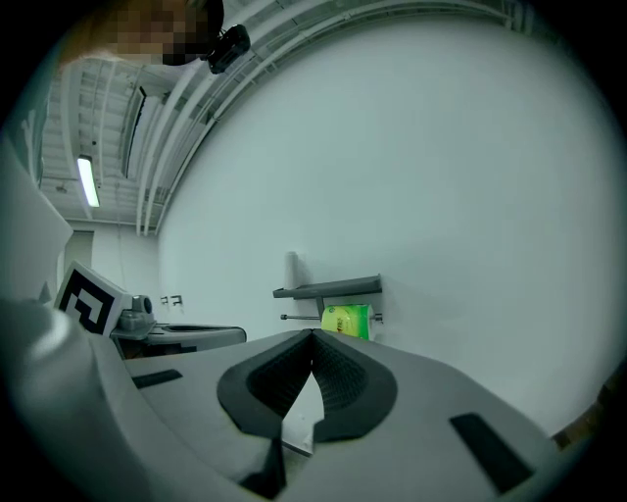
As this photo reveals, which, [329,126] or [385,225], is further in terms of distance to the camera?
[329,126]

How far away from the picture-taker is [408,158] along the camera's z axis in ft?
0.993

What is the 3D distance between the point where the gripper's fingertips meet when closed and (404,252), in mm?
315

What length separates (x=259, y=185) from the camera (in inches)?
22.86

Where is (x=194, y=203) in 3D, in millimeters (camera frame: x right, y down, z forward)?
(-1006, -412, 1019)

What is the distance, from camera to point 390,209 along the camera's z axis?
0.335 m

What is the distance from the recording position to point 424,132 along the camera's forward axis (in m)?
0.270

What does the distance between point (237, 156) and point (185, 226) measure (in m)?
0.925

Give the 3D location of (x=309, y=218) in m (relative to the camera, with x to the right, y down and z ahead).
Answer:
(-0.014, -0.106, 0.454)

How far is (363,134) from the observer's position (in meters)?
0.357

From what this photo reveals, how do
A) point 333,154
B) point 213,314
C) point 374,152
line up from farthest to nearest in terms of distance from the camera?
point 213,314 > point 333,154 > point 374,152

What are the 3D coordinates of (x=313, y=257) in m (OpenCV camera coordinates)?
(-0.001, 0.016, 0.446)

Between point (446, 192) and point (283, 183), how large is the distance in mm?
499

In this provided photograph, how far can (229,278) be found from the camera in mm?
683

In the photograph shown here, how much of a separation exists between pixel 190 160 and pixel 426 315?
2360 millimetres

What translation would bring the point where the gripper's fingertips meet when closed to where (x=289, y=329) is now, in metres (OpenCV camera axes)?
(-0.080, 0.228, 0.389)

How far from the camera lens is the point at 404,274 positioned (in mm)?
322

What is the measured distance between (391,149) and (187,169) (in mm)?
2089

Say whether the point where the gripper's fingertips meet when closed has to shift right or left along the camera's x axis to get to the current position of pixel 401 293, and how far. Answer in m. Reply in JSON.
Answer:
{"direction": "right", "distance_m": 0.222}

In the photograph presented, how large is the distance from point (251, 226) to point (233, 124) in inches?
34.72

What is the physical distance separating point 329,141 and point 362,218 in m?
0.285

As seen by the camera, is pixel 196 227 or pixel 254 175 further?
pixel 196 227

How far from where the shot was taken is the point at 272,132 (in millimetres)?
558

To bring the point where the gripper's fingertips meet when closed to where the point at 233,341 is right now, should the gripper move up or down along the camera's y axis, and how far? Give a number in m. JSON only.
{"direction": "down", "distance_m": 0.052}

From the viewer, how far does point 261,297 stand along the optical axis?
56.4 cm

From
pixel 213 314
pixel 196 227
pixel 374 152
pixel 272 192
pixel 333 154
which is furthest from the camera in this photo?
pixel 196 227
